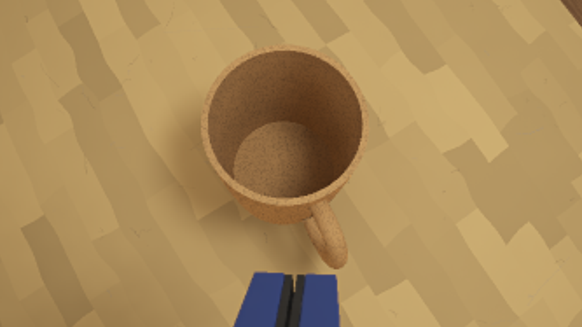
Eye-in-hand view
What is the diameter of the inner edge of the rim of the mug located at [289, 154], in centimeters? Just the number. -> 7.2
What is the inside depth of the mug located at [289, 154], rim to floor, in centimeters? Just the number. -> 10.2
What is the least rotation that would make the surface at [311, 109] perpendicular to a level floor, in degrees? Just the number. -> 3
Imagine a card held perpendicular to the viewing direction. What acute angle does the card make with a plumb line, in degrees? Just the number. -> 77
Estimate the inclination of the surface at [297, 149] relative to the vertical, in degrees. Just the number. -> 90
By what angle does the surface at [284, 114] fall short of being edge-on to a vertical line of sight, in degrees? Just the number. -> 5
